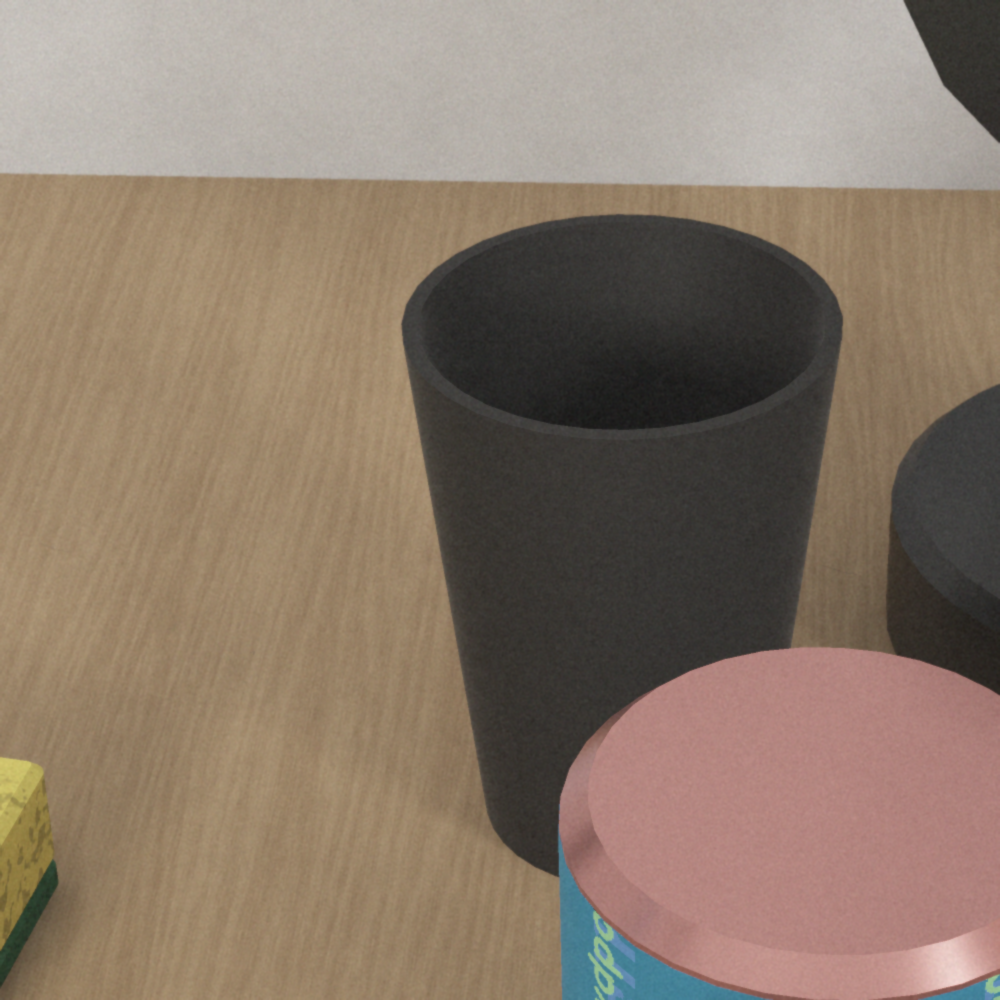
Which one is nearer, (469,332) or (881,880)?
(881,880)

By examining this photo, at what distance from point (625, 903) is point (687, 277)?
0.187m

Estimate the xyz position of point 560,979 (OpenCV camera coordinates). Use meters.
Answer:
(0.011, 0.085, 0.562)

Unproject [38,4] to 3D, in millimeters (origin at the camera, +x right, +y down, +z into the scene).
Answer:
(-116, -124, 795)

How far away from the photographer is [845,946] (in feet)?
1.327

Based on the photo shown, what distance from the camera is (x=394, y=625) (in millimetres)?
652

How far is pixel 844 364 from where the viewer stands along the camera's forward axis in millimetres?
733

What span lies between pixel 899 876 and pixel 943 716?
0.116ft

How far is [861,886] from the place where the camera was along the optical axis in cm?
41.4

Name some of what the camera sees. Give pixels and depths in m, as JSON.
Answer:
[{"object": "cup", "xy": [608, 515], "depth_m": 0.525}]

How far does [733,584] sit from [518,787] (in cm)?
6.4

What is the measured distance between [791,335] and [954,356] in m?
0.179

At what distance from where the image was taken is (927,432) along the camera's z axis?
64.5 cm

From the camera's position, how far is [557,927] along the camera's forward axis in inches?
22.58

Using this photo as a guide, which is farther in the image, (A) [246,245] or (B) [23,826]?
(A) [246,245]

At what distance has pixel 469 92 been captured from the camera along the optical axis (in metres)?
0.798

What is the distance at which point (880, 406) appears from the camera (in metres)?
0.717

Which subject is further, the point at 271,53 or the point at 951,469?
the point at 271,53
